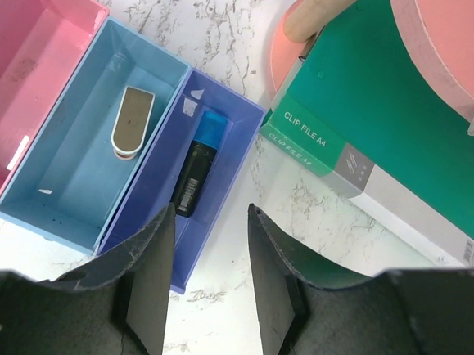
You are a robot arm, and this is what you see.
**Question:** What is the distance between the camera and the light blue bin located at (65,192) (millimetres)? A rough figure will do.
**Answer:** Approx. 296 millimeters.

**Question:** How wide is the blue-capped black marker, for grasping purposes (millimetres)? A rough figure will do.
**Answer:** Approx. 26 millimeters.

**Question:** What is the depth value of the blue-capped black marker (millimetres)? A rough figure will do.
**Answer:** Approx. 313 millimeters.

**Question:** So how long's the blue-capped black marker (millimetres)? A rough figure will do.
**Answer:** Approx. 105 millimeters.

